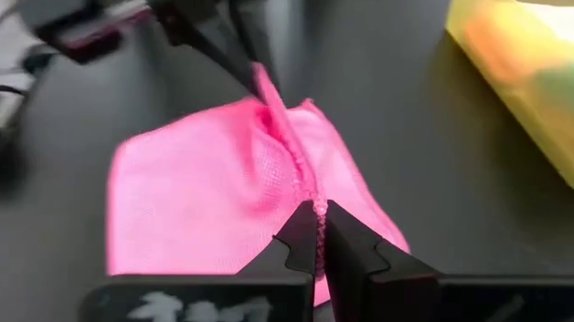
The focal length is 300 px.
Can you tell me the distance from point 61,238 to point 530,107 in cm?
34.3

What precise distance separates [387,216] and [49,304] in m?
0.211

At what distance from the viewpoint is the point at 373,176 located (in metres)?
0.216

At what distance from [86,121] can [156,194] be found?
0.118 meters

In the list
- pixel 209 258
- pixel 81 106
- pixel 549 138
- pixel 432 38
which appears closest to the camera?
pixel 209 258

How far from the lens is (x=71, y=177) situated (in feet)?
0.728

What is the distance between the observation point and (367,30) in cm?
32.7

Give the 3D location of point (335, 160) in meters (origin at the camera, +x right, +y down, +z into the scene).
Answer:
(0.036, -0.001, 0.218)

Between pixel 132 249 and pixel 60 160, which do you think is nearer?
pixel 132 249

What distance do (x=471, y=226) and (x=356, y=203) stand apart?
0.248 feet

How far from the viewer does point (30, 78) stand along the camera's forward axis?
0.295 m

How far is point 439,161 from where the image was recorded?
22.2 cm

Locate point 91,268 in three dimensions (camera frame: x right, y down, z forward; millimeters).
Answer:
(-120, 66, 182)

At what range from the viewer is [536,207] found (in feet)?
0.652

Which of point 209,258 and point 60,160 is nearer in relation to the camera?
point 209,258

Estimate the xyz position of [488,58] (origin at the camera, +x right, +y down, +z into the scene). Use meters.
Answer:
(0.178, -0.091, 0.260)

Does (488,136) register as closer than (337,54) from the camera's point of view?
Yes

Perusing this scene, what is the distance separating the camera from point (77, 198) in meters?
0.211

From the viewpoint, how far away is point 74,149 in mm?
238

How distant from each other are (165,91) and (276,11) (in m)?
0.172

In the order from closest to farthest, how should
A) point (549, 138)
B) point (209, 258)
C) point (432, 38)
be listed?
point (209, 258) → point (549, 138) → point (432, 38)

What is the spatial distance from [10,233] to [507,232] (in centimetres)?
32.7

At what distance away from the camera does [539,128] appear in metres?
0.217
